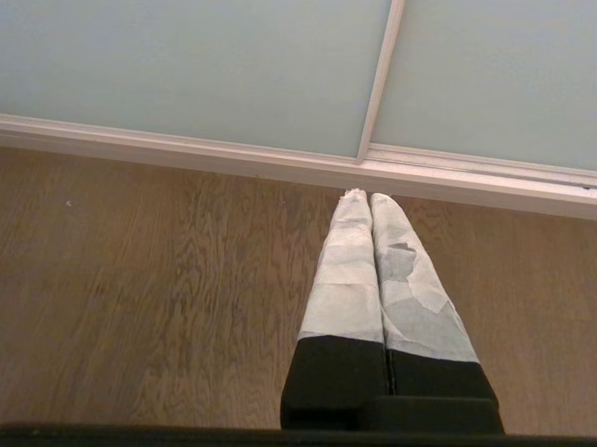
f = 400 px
[request] What distance separates the point at (79, 107) from the camera, in cm?
[reply] In this image, the depth of the point at (79, 107) is roughly 72.7 cm.
[request] Measure how far the point at (108, 364) and the point at (163, 284) are from each other. Measure in cm.
[reply] The direct distance between the point at (108, 364) and the point at (163, 284) works out to 14.6 cm.
[request] How far does the camera sit from the point at (245, 67), in cm?
[reply] In camera coordinates, the point at (245, 67) has a depth of 58.4 cm.
